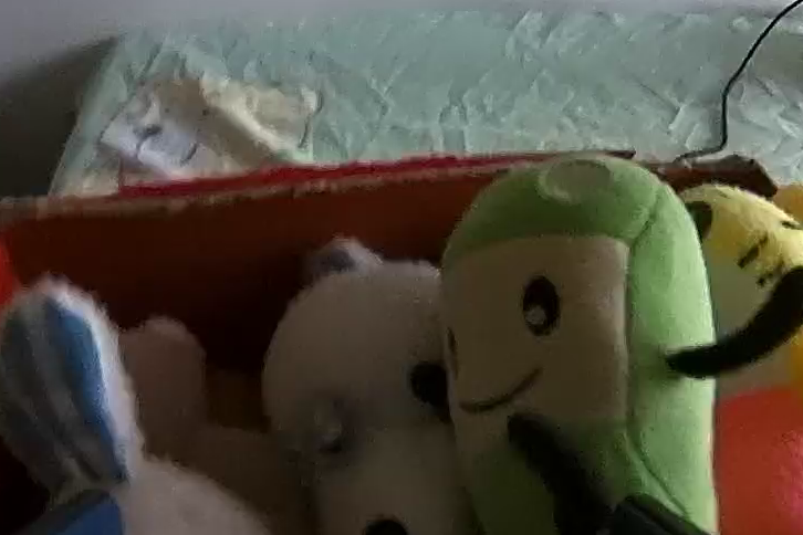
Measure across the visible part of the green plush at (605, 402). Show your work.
Actual span ≈ 6.3 cm
Edge pixels: (452, 408), (713, 398)
Apparent span = √((713 - 452)² + (408 - 398)²) = 261 px
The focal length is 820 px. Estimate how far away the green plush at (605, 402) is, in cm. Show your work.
Distance = focal length × actual span / apparent span = 820 × 6.3 / 261 = 19.8 cm
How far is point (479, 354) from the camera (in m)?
0.20
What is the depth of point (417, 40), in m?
0.61
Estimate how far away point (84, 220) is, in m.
0.27
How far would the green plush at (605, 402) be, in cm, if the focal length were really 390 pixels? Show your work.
Distance = focal length × actual span / apparent span = 390 × 6.3 / 261 = 9.4 cm
